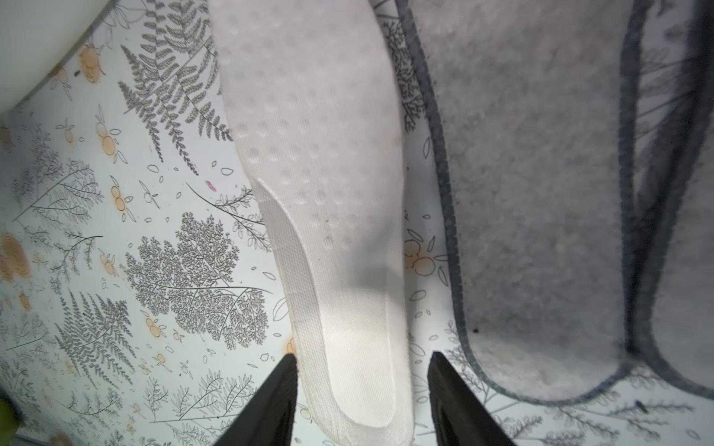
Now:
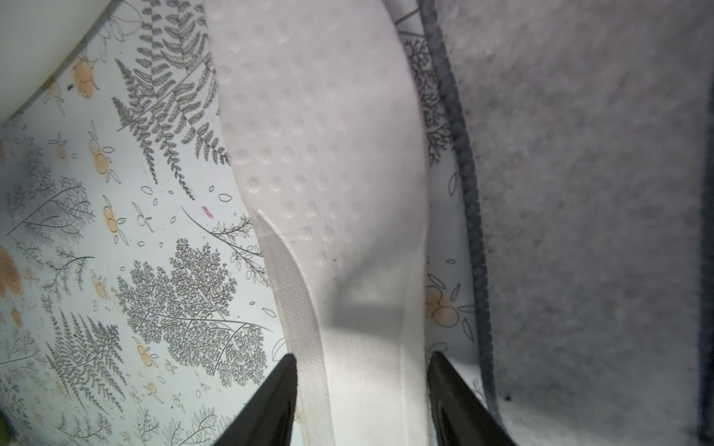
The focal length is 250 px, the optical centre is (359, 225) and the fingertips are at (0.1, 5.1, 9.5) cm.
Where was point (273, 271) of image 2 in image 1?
[273, 234]
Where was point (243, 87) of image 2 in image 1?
[242, 67]
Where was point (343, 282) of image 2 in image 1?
[334, 240]
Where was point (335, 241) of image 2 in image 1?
[327, 203]
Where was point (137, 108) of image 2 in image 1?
[142, 91]
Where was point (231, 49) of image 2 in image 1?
[231, 32]
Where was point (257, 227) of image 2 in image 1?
[257, 194]
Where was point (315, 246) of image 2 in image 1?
[310, 209]
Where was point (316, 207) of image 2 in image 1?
[309, 174]
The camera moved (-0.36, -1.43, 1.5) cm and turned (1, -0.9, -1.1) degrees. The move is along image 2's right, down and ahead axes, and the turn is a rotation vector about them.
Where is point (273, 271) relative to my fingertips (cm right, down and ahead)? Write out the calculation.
In image 1: (273, 234)
Lens distortion: small
Corrected for the turn = (273, 234) rotated by (-1, 0.9, 1.1) degrees = (277, 237)
Parallax in y = 237 - 271 = -34 px
Pixels from centre = 237 - 225 = 12 px
Depth = (focal length · move down - pixels from centre · move ahead) / parallax = (250 · (-1.43) - 12 · 1.5) / (-34) = (-357.5 - 18) / (-34) = -375.5 / (-34) = 11.0 cm
Right of the camera ≈ -3.9 cm
Down from the camera ≈ 1.9 cm
From the fingertips = (right, down, depth) - fingertips = (-3.9, 1.9, 11.0) - (0.1, 5.1, 9.5) = (-4.0, -3.2, 1.5) cm
Between the fingers? no
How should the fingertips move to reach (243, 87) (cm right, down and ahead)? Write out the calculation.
In image 1: (242, 67)
Lens distortion: small, but non-square pixels can throw off triangulation
Estimated depth ≈ 9.9 cm
Right of the camera ≈ -4.6 cm
Down from the camera ≈ -5.1 cm
From the fingertips = (right, down, depth) - fingertips = (-4.6, -5.1, 9.9) - (0.1, 5.1, 9.5) = (-4.7, -10.2, 0.4) cm
Between the fingers? no
